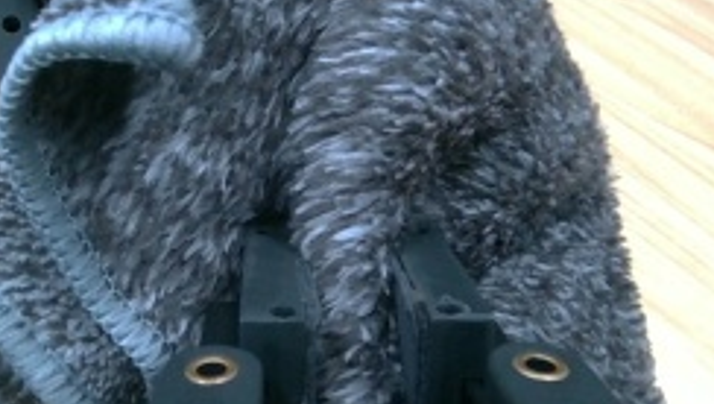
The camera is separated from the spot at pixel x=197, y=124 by 10.3 centimeters.
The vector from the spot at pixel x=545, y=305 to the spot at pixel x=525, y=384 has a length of 3.6 centimeters.
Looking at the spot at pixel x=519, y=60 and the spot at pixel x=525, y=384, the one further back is the spot at pixel x=519, y=60.
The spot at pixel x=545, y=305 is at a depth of 10.3 centimeters.
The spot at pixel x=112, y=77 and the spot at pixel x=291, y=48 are 2.7 centimeters apart.
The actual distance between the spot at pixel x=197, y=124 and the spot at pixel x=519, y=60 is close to 5.1 centimeters.
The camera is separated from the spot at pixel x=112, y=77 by 8.6 centimeters.
